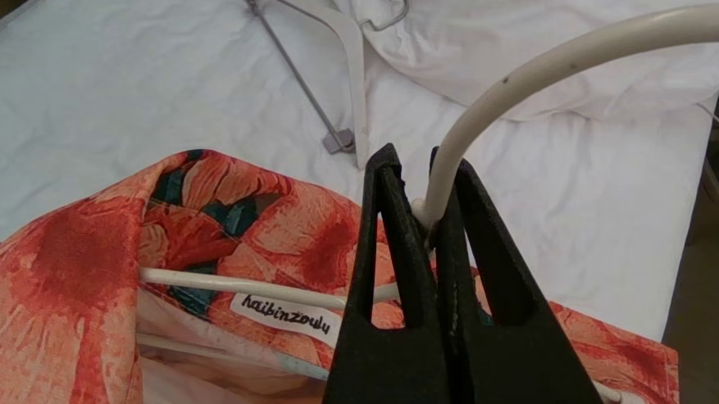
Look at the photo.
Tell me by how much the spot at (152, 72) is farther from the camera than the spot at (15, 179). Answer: 120 millimetres
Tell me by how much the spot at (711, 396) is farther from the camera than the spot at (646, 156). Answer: 359 millimetres
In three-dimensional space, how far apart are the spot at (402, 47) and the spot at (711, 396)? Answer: 1174 millimetres
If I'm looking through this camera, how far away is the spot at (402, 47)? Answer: 902 millimetres
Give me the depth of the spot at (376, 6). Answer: 911 millimetres
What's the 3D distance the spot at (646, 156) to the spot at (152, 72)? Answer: 879 millimetres
